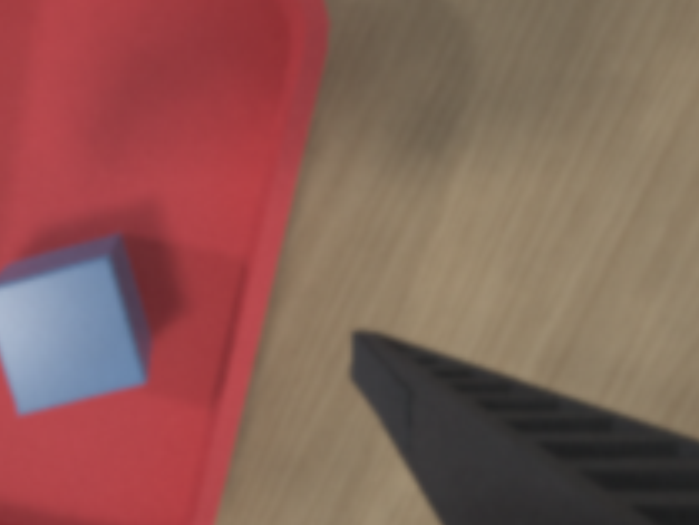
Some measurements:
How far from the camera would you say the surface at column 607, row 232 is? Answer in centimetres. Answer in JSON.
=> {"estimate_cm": 27.1}
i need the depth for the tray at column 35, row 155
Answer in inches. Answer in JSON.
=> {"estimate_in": 8.5}
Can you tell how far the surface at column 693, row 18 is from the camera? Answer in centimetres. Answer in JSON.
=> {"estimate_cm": 26.2}
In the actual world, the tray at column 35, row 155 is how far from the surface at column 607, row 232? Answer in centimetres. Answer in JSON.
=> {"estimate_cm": 19.5}
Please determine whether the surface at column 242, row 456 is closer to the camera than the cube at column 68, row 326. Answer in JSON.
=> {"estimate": false}
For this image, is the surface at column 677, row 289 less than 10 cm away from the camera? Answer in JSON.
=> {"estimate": false}
